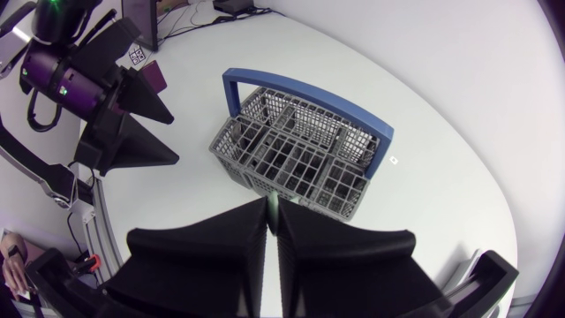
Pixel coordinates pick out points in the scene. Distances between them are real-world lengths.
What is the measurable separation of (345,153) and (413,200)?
22.3 cm

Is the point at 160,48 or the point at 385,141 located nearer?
the point at 385,141

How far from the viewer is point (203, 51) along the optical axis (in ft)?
2.088

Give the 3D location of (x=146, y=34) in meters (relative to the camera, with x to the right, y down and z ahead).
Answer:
(-0.575, -0.511, 0.657)

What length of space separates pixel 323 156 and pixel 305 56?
43.2 cm

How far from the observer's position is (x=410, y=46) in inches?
16.33

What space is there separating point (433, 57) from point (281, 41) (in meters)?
0.492

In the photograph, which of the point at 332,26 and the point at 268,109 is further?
the point at 332,26

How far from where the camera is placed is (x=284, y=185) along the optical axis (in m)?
0.252

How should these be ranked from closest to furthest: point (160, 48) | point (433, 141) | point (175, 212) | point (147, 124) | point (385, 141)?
point (385, 141) → point (175, 212) → point (433, 141) → point (147, 124) → point (160, 48)

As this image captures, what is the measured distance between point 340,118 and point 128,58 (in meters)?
1.003

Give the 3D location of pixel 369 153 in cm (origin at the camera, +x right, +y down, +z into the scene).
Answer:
(13.1, 0.6, 25.6)

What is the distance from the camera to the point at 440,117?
0.431 metres

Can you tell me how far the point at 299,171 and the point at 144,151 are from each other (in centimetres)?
19.1

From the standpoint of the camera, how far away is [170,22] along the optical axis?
2.890 feet

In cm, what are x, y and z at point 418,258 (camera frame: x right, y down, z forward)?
(27.7, 21.1, 27.0)

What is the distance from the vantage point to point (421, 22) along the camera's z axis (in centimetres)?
33.7

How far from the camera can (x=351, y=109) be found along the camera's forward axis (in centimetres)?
18.0

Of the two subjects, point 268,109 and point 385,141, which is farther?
point 268,109

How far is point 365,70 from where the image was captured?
53.0cm

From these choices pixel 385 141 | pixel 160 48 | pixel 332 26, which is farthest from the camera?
pixel 160 48

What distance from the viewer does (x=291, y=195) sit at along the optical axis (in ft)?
0.791

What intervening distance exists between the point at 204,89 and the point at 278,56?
24.9 centimetres
